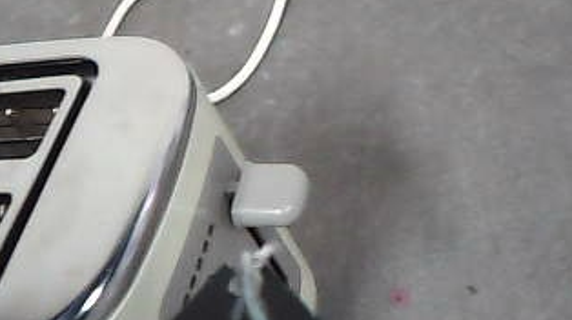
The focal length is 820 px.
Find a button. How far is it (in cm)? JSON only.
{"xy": [266, 191], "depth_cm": 32.2}
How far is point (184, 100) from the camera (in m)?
0.30
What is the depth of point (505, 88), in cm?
48.1
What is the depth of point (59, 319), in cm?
25.7
